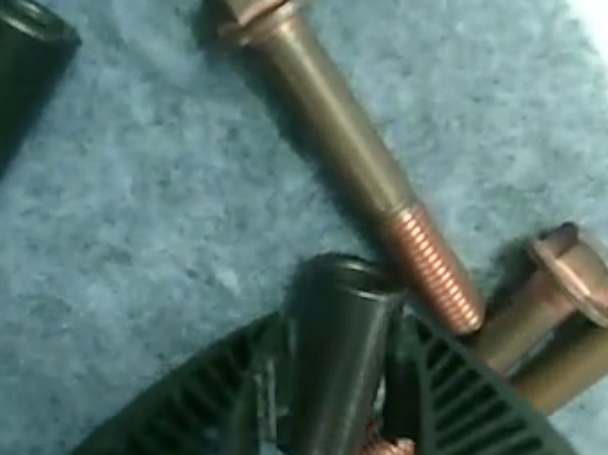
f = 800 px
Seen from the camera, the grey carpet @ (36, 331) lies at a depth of 14.9 cm.
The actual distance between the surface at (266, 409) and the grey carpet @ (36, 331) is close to 5.3 cm.
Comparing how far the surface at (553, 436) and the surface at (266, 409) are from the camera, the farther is the surface at (266, 409).
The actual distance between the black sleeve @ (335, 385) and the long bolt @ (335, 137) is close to 4.2 cm.
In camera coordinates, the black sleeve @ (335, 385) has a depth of 13.7 cm.
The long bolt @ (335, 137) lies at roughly 13.0 cm from the camera.
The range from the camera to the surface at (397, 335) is 12.6 cm.
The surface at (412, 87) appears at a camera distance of 13.7 cm.
